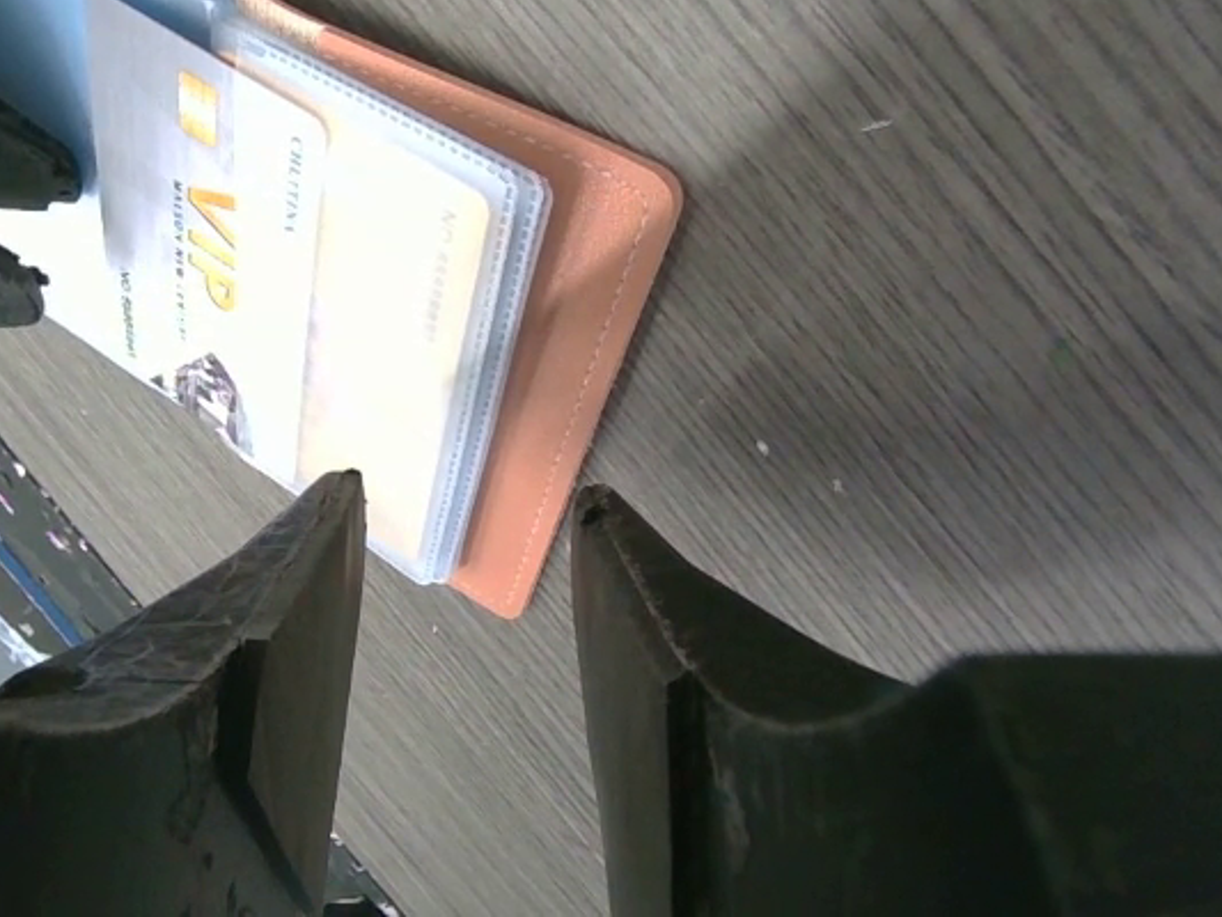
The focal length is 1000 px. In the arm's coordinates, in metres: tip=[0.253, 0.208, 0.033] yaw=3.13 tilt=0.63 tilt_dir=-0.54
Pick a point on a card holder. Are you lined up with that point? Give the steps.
Card holder: at (620, 200)
Where the gripper would land if lowered straight down: (528, 435)
Offset right in the picture ~ 0.013 m
Offset up in the picture ~ 0.044 m
Picture right, in the arm's axes = (cos(yaw), sin(yaw)) = (cos(3.13), sin(3.13)) = (-1.000, 0.012)
Picture up, in the arm's axes = (-sin(yaw), cos(yaw)) = (-0.012, -1.000)
Move = offset right * picture right + offset up * picture up = 0.013 * (-1.000, 0.012) + 0.044 * (-0.012, -1.000) = (-0.014, -0.044) m
New position = tip + move = (0.253, 0.208) + (-0.014, -0.044) = (0.239, 0.164) m
Length of the move = sqrt((-0.014)**2 + (-0.044)**2) = 0.046 m
Lined up (within 0.02 m)? 0.046 >= 0.02, so no
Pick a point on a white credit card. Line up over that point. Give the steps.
White credit card: at (207, 143)
Where the gripper would land if lowered straight down: (528, 435)
Offset right in the picture ~ -0.057 m
Offset up in the picture ~ 0.041 m
Picture right, in the arm's axes = (cos(yaw), sin(yaw)) = (cos(3.13), sin(3.13)) = (-1.000, 0.012)
Picture up, in the arm's axes = (-sin(yaw), cos(yaw)) = (-0.012, -1.000)
Move = offset right * picture right + offset up * picture up = -0.057 * (-1.000, 0.012) + 0.041 * (-0.012, -1.000) = (0.057, -0.042) m
New position = tip + move = (0.253, 0.208) + (0.057, -0.042) = (0.310, 0.166) m
Length of the move = sqrt(0.057**2 + (-0.042)**2) = 0.071 m
Lined up already (within 0.02 m)? 0.071 >= 0.02, so no
